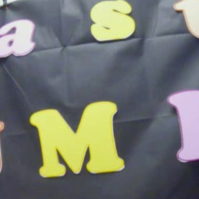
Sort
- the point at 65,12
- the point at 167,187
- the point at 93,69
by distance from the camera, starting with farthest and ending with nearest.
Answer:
the point at 65,12, the point at 93,69, the point at 167,187

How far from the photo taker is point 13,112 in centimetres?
85.0

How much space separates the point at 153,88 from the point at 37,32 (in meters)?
0.574

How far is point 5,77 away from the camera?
88.1 centimetres

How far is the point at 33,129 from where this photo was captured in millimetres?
828

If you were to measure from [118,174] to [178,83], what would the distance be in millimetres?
461

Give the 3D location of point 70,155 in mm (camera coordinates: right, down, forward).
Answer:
(-111, 237, 792)

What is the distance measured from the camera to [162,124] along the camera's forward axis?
2.566ft

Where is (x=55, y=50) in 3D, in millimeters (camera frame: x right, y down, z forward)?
(-184, -242, 890)

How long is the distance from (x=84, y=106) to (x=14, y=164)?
386 millimetres

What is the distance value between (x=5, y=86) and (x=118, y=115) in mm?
495

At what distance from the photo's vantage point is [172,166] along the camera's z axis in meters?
0.742

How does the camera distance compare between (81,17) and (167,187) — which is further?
(81,17)

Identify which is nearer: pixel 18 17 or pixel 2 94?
pixel 2 94

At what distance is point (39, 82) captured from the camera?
86.0 cm

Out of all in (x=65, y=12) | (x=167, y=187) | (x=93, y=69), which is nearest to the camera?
(x=167, y=187)

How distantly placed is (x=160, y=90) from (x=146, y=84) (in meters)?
0.060

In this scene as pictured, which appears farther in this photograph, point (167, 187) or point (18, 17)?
point (18, 17)

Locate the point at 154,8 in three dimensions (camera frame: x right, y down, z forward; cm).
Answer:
(23.5, -49.1, 90.4)

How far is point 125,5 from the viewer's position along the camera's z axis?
919 millimetres

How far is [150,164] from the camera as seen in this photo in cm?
75.5

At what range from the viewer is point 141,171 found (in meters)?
0.753

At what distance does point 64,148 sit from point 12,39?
0.614 meters
